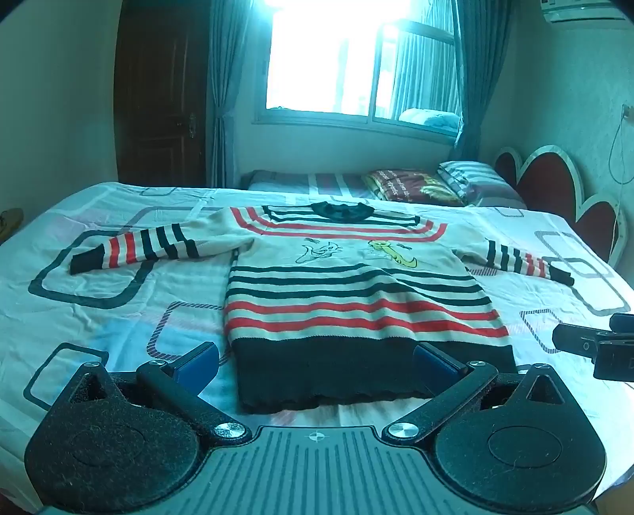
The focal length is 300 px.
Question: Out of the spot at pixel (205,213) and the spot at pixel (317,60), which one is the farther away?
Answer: The spot at pixel (317,60) lies farther out.

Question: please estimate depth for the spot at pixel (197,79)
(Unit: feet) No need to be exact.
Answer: Around 6 feet.

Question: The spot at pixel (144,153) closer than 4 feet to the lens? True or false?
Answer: False

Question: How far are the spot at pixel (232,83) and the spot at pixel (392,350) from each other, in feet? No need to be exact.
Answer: Straight line: 7 feet.

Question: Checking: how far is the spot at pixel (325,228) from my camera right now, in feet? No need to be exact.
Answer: Its depth is about 2 feet.

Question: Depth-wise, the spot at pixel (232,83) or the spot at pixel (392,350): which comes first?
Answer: The spot at pixel (392,350).

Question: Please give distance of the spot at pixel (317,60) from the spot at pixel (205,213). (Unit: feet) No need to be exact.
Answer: Best guess: 6 feet.

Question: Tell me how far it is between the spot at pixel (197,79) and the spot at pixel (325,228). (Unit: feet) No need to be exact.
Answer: Roughly 6 feet in a straight line.

